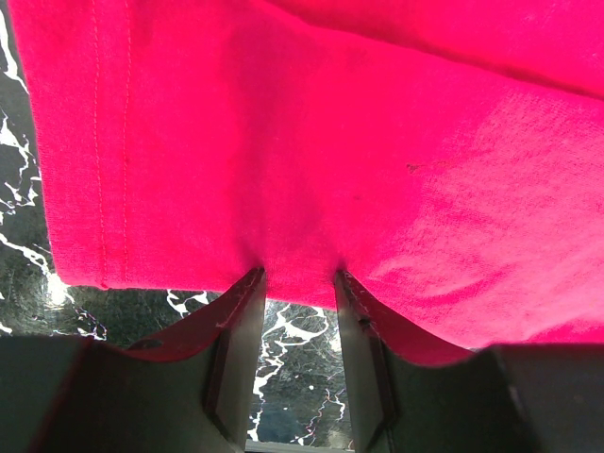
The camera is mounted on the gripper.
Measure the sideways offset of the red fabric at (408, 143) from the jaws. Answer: 1.4 in right.
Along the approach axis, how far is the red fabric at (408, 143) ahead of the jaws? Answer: 0.7 in.
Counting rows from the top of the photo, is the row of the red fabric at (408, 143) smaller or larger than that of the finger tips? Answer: Smaller.
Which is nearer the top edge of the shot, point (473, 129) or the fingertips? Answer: Point (473, 129).
